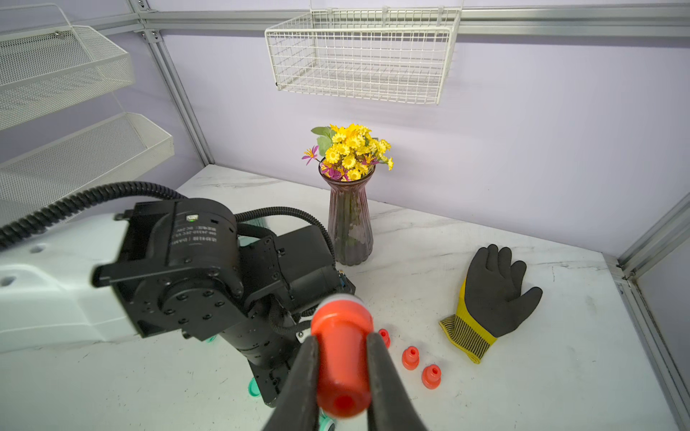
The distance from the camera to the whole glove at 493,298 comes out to 0.444 m.
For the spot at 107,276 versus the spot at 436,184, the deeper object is the spot at 436,184.
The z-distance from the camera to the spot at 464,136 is 0.502 m.
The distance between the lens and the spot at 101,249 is 0.140 m.
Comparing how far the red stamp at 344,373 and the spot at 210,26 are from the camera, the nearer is the red stamp at 344,373.
